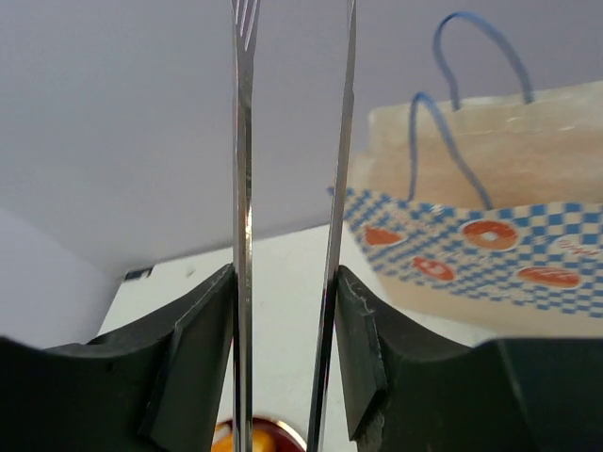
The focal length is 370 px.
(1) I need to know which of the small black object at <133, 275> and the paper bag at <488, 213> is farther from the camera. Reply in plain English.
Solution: Measured from the camera, the farther of the small black object at <133, 275> and the paper bag at <488, 213> is the small black object.
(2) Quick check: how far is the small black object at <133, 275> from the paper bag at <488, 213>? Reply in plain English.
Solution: The distance of the small black object at <133, 275> from the paper bag at <488, 213> is about 0.979 m.
